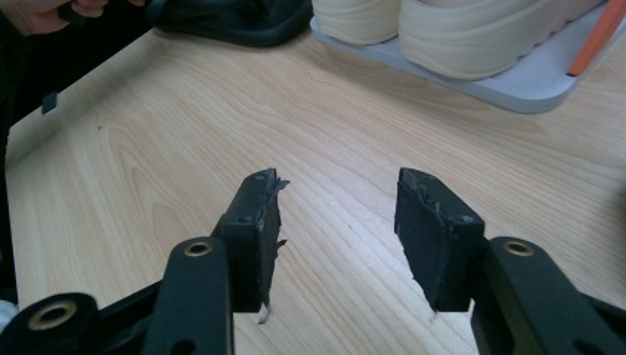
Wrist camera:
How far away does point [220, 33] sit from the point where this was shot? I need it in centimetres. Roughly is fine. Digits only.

38

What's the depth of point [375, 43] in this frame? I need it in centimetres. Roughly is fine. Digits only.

28

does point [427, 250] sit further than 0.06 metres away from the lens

yes

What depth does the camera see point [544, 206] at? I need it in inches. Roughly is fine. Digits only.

7

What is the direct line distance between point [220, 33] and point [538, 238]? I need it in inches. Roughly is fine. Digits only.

15

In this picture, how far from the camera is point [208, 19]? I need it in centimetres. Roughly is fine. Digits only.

39

